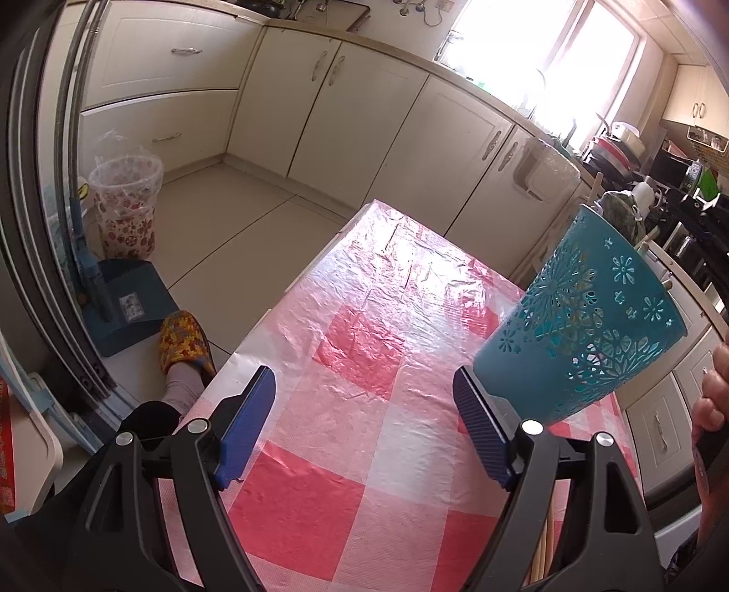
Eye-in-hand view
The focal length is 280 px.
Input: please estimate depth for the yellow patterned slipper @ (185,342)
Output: 0.440 meters
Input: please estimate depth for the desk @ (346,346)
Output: 0.175 meters
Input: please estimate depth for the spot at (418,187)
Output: 1.035 meters
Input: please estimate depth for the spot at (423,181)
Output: 1.012 meters
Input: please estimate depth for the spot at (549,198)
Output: 0.808 meters
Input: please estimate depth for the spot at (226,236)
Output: 0.838 meters
